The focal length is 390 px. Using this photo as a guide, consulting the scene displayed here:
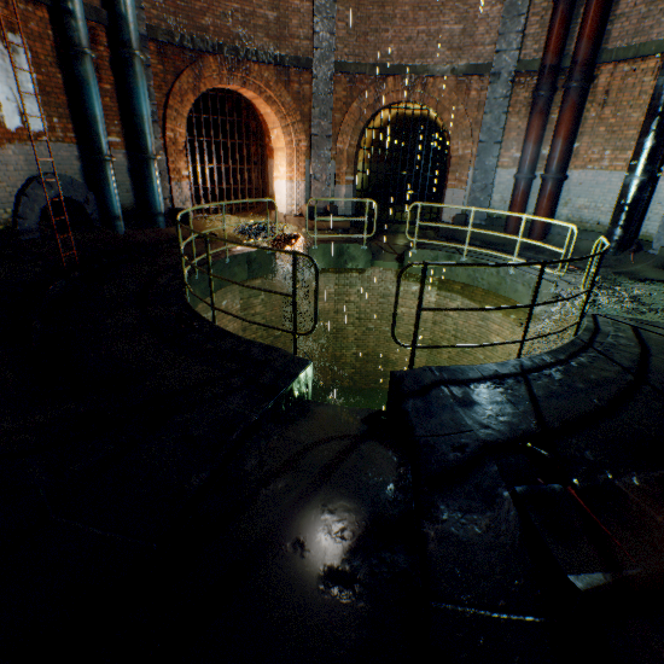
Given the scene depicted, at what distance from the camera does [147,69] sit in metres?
9.94

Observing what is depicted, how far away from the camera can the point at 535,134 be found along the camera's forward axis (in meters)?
11.0

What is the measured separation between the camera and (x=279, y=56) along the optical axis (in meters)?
11.9

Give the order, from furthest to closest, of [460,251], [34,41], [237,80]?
[237,80]
[460,251]
[34,41]

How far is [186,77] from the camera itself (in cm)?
1075

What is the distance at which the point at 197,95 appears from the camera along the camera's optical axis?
1123 centimetres

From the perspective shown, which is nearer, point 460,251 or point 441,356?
point 460,251

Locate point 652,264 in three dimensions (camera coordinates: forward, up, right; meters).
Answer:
(8.92, 1.52, 7.47)

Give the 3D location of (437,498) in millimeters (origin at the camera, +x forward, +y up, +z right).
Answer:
(2782, -1231, 780)

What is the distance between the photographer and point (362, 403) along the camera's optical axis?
1376 cm

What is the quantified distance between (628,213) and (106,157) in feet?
40.7

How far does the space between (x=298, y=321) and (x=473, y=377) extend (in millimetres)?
8176

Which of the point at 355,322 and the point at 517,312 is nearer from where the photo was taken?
the point at 517,312

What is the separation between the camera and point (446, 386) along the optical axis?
4104 mm

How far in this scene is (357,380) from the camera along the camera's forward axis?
43.9 ft

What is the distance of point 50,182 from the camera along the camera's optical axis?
824cm

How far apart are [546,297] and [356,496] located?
7.16m

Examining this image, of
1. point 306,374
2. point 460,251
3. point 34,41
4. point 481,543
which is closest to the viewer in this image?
point 481,543

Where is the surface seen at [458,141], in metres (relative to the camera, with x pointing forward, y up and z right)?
(12.72, 6.12, 4.12)

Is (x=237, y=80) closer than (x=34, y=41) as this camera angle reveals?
No

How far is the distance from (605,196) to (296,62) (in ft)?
31.9

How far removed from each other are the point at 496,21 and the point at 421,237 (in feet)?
20.3

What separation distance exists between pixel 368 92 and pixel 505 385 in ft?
38.9
